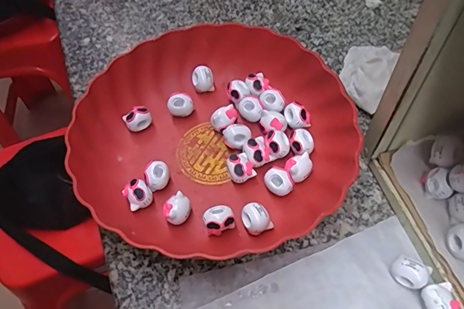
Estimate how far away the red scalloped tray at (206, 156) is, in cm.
35.9
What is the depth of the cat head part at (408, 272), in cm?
29.5
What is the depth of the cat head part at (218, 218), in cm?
32.6
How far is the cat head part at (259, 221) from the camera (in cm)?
32.4
